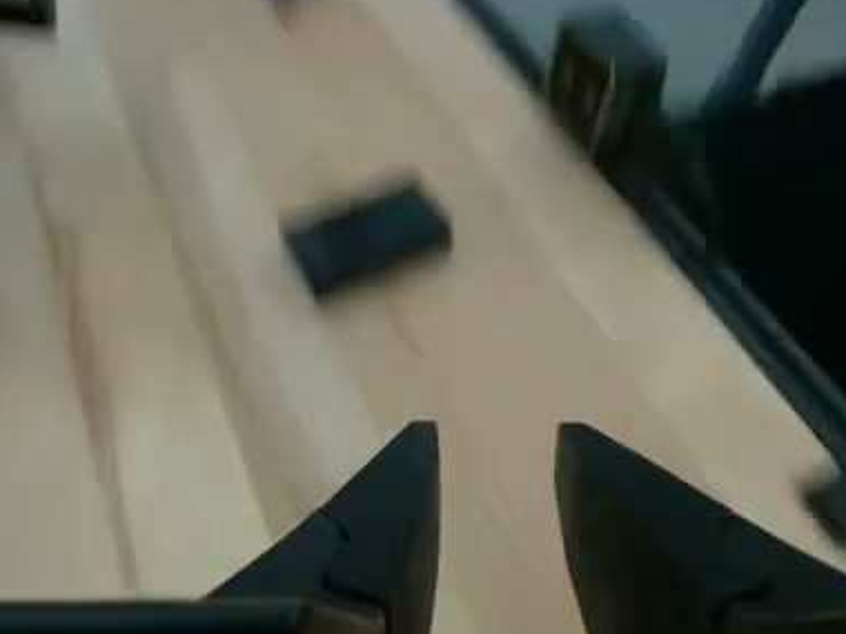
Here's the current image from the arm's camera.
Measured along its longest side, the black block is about six centimetres.
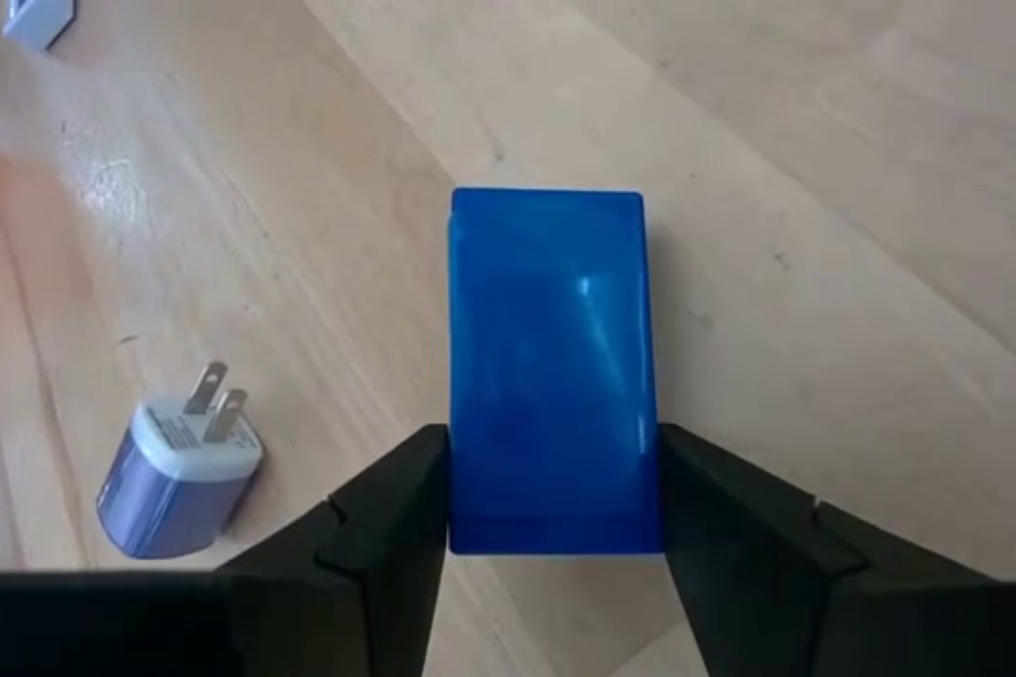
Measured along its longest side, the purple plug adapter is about five centimetres.
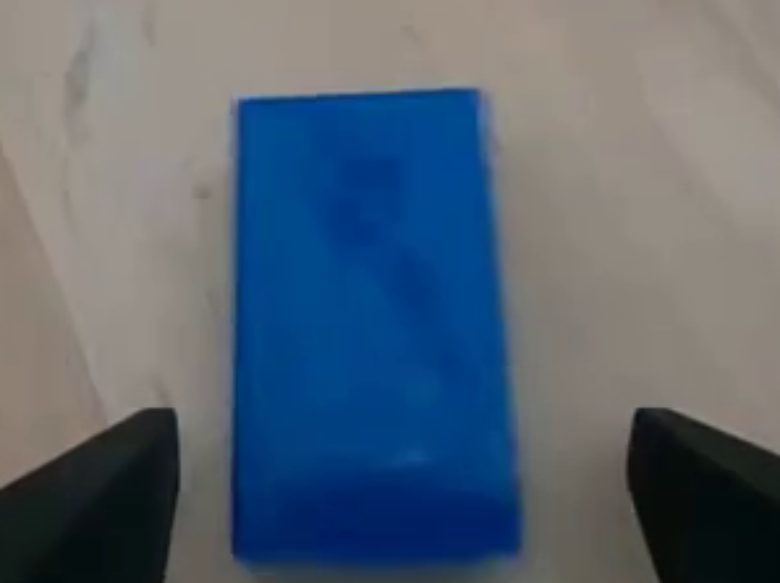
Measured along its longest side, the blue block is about six centimetres.
